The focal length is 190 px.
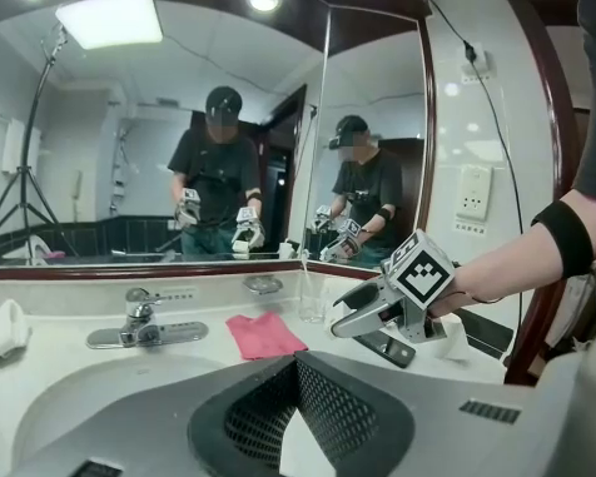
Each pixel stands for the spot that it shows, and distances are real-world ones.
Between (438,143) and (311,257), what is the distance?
56.2 centimetres

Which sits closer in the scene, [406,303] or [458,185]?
[406,303]

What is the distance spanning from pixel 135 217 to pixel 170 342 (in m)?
2.290

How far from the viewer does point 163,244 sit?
6.806 feet

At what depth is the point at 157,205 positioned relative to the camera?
1939 mm

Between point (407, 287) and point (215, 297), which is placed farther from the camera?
point (215, 297)

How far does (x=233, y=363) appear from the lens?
0.299m

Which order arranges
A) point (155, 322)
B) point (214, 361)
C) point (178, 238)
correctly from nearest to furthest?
point (214, 361), point (155, 322), point (178, 238)

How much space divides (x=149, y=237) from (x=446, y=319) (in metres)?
2.708

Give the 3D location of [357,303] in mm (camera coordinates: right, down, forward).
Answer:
(111, 120, 328)

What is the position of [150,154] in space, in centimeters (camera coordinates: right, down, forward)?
(-166.0, -99.8, 175.0)

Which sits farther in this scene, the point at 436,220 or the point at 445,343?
the point at 436,220

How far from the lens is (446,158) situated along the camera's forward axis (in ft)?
1.585

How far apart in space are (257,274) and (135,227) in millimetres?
2260

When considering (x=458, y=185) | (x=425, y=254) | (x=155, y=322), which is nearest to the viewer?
(x=425, y=254)

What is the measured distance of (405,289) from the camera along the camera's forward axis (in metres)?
0.218

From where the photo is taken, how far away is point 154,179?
1.850m

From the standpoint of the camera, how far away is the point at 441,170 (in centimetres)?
49.8

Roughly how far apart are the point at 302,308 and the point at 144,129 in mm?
2518

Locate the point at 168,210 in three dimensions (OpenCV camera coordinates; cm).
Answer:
(-156.9, -36.2, 202.6)

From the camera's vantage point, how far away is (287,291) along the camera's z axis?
596mm

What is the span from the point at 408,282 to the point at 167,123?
8.599 feet

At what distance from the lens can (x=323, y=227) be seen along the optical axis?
1.977 ft
